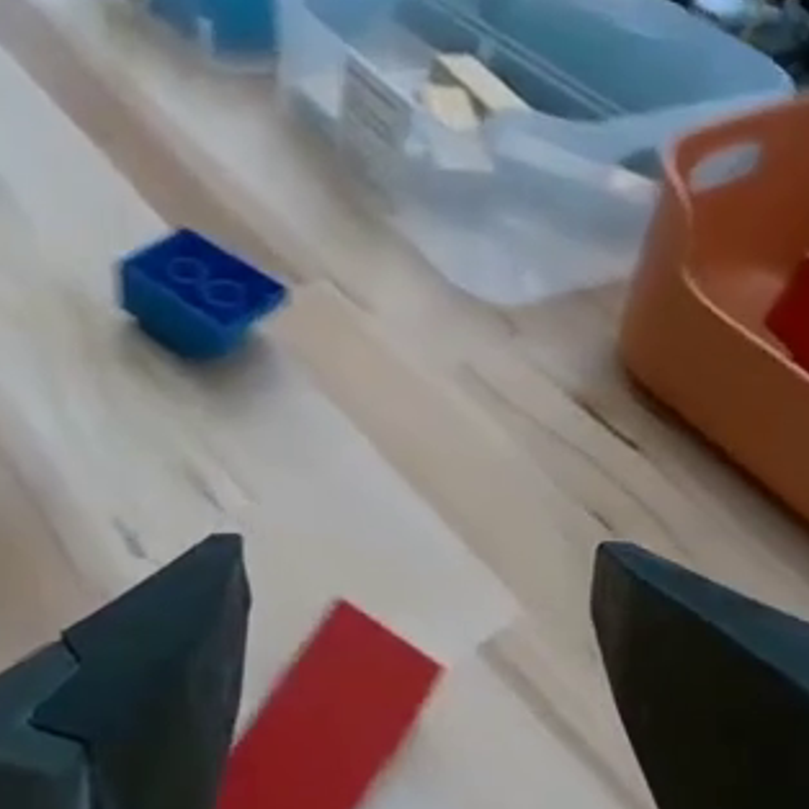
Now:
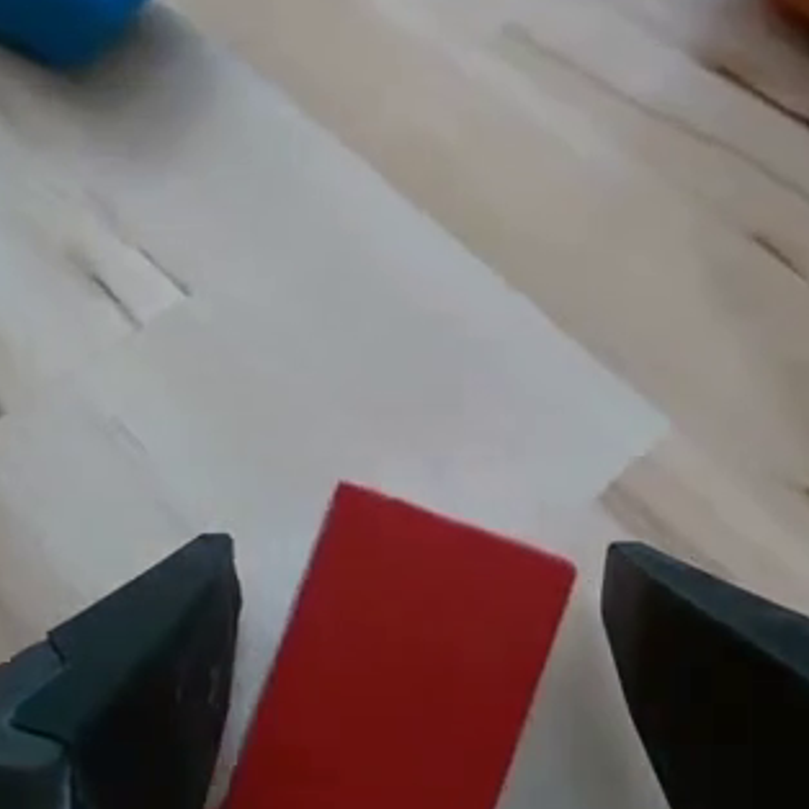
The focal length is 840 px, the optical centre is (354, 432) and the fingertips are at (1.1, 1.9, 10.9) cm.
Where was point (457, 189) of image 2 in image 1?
[419, 460]
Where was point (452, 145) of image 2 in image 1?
[420, 434]
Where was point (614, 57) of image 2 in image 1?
[523, 392]
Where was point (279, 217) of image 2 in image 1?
[312, 463]
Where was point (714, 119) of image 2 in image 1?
[580, 437]
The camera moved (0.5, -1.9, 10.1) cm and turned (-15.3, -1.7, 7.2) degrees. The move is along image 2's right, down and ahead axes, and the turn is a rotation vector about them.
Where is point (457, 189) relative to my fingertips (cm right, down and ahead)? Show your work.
Same point in image 1: (419, 460)
Lens distortion: small
Corrected for the turn = (419, 460) rotated by (15.3, 1.7, -7.2) degrees = (435, 222)
Disparity in y = 222 - 189 = 33 px
Pixels from centre = 222 - 432 = -210 px
Depth = (focal length × move down - pixels from centre × move ahead) / disparity = (840 × (-1.9) - (-210) × 10.1) / 33 = (-1596 - (-2121)) / 33 = 525 / 33 = 15.9 cm
Right of the camera = (x - centre x) × depth / focal length = (457 - 354) × 15.9 / 840 = 1.9 cm
Down from the camera = (y - centre y) × depth / focal length = (189 - 432) × 15.9 / 840 = -4.6 cm
From the fingertips = (right, down, depth) - fingertips = (1.9, -4.6, 15.9) - (1.1, 1.9, 10.9) = (0.8, -6.5, 5.0) cm
Between the fingers? no
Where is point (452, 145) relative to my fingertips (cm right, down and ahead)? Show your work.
Same point in image 1: (420, 434)
Lens distortion: small
Corrected for the turn = (420, 434) rotated by (15.3, 1.7, -7.2) degrees = (433, 194)
Disparity in y = 194 - 145 = 49 px
Pixels from centre = 194 - 432 = -238 px
Depth = (focal length × move down - pixels from centre × move ahead) / disparity = (840 × (-1.9) - (-238) × 10.1) / 49 = (-1596 - (-2403.8)) / 49 = 807.8 / 49 = 16.5 cm
Right of the camera = (x - centre x) × depth / focal length = (452 - 354) × 16.5 / 840 = 1.9 cm
Down from the camera = (y - centre y) × depth / focal length = (145 - 432) × 16.5 / 840 = -5.6 cm
From the fingertips = (right, down, depth) - fingertips = (1.9, -5.6, 16.5) - (1.1, 1.9, 10.9) = (0.8, -7.5, 5.6) cm
Between the fingers? no
